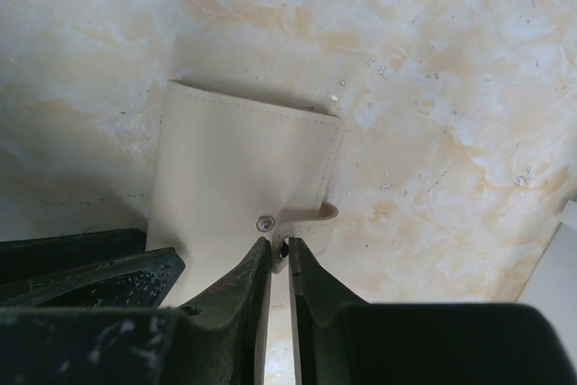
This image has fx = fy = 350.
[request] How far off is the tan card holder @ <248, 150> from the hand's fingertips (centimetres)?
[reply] 4.1
